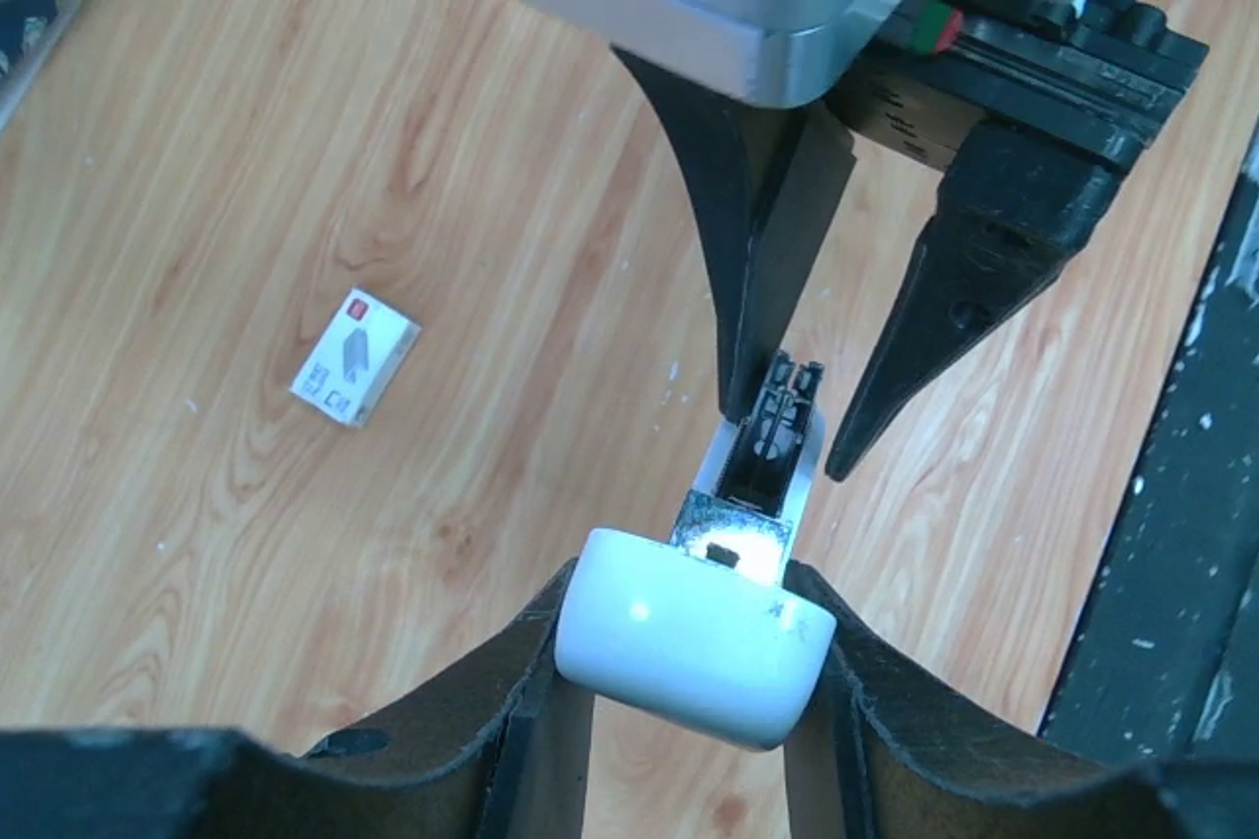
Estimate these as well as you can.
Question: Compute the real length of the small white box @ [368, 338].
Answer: around 5.4 cm

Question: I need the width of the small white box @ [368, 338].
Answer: around 3.5 cm

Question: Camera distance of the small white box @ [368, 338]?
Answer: around 36.9 cm

